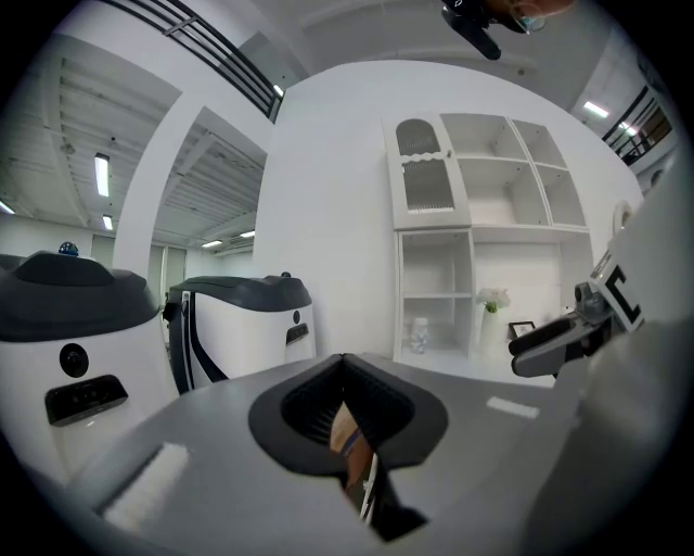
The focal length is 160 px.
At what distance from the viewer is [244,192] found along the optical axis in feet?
7.742

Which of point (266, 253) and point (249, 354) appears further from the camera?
point (266, 253)

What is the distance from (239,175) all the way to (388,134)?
2271mm

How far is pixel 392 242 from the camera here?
0.842 m

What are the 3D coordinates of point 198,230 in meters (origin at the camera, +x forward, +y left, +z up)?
(3.598, 4.033, 1.254)

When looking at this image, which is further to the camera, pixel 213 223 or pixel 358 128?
pixel 213 223

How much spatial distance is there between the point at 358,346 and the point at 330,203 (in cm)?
89.5

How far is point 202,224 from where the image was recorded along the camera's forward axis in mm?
3245

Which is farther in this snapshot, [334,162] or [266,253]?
[266,253]

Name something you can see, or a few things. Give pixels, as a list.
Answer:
- cardboard box (348, 437)

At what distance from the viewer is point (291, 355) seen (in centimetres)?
58.0

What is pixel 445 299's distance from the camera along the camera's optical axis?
73.2 cm

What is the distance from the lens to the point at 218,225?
3.506 metres

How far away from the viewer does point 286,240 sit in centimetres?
112.8

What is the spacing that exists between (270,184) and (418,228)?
132.0 cm

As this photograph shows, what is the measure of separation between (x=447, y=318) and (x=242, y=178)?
289.3cm

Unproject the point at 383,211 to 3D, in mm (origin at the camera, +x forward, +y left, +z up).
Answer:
(870, -222, 363)

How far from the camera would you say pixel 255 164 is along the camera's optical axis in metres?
1.482
